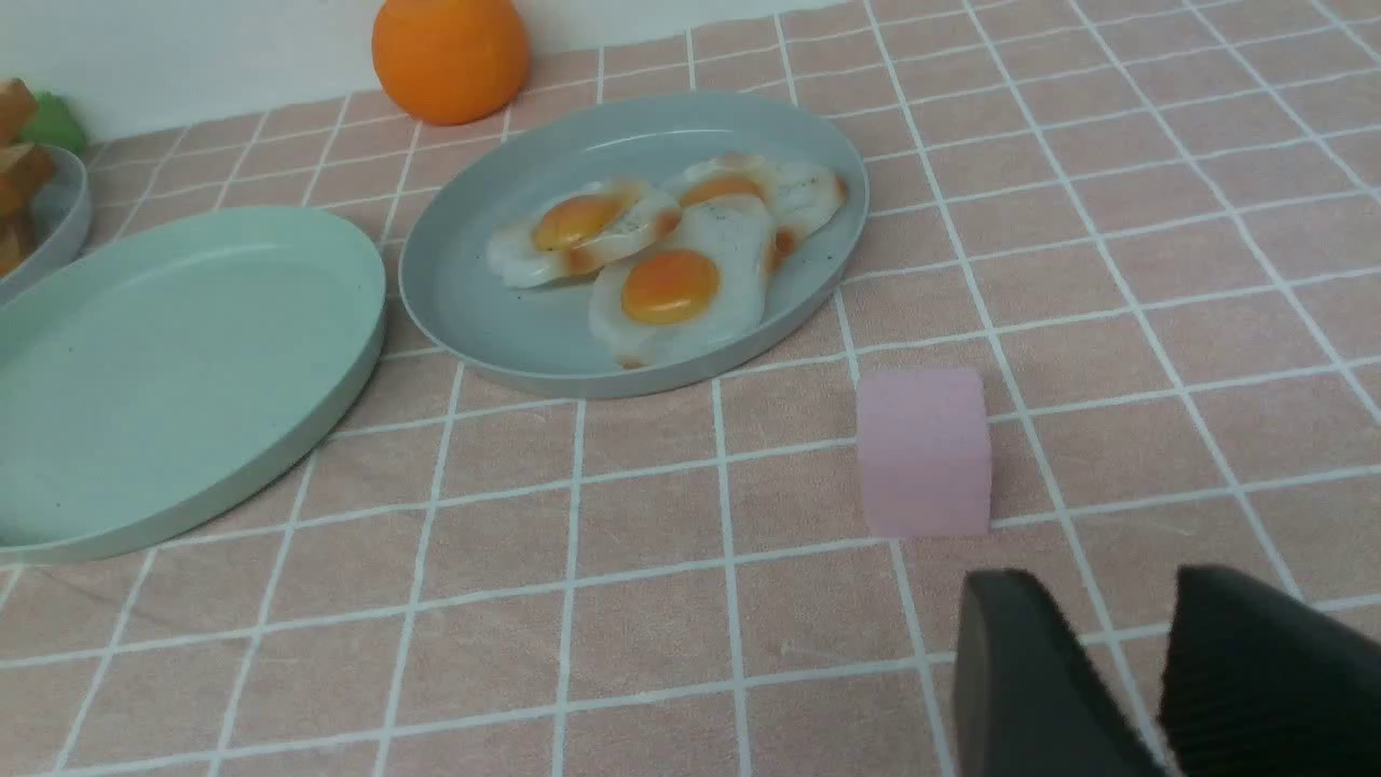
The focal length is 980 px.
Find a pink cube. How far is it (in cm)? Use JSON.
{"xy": [924, 449], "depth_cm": 30.2}
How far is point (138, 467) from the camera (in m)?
0.398
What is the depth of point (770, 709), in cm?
29.0
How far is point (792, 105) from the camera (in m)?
0.494
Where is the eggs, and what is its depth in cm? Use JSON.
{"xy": [658, 287], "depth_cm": 41.2}
